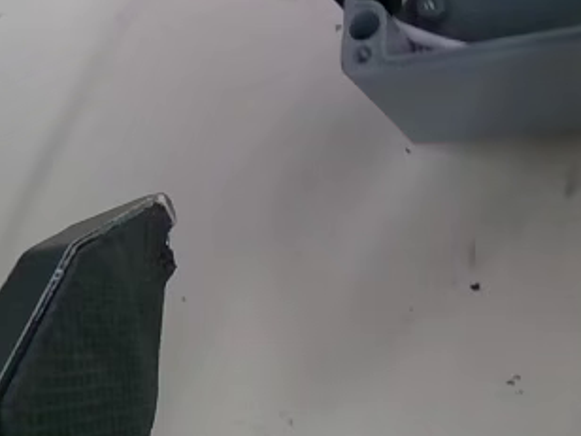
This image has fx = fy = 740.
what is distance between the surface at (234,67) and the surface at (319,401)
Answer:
3.8 in
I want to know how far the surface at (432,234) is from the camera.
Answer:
6.9 in
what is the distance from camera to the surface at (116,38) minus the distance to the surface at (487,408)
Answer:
2.8 in
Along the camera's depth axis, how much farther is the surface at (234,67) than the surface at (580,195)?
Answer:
1.8 in
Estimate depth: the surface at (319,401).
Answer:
6.8 in
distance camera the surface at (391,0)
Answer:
6.1 in
